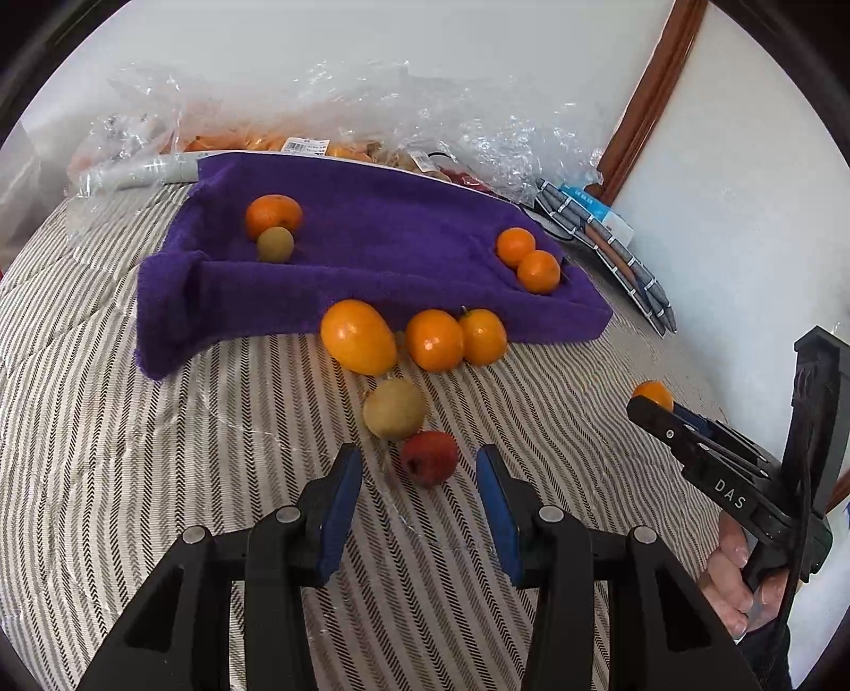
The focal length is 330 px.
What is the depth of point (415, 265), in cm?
24.6
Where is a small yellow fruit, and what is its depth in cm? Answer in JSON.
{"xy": [275, 243], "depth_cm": 18.0}
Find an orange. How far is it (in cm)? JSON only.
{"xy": [355, 334], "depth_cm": 15.1}
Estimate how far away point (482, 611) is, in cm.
10.6
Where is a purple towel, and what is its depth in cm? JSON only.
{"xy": [402, 243], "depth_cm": 26.3}
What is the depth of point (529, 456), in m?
0.170
